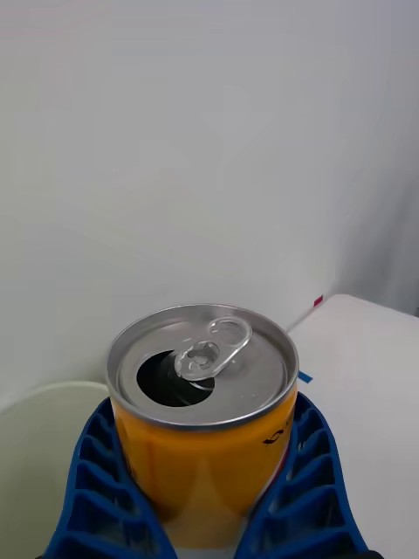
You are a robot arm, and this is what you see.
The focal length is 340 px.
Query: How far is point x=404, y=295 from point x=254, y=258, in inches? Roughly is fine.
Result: 41 in
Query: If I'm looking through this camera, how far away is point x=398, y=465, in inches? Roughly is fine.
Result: 20 in
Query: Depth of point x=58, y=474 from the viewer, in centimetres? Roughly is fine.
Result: 43 cm
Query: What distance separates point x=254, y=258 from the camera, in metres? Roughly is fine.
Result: 0.62 m
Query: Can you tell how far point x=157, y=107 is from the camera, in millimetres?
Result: 403 mm
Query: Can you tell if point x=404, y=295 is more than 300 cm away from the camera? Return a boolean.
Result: false
